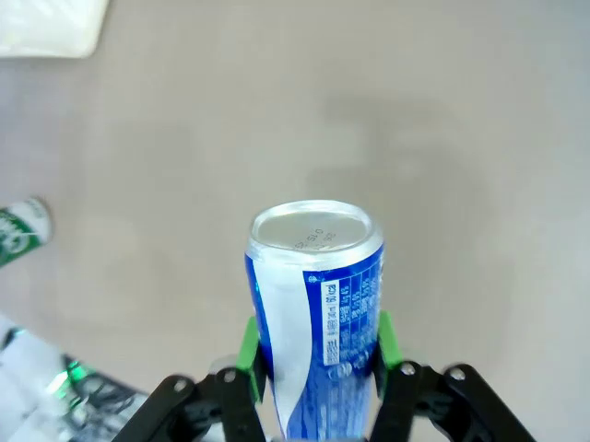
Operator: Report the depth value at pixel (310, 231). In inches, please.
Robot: approx. 4.0 inches
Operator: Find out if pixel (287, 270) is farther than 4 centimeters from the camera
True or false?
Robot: true
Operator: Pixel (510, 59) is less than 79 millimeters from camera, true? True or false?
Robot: false
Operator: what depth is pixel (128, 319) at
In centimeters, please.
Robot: approx. 28.6 centimeters
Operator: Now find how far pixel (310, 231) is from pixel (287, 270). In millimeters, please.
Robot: approx. 16 millimeters
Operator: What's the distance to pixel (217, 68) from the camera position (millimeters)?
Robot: approx. 212 millimeters
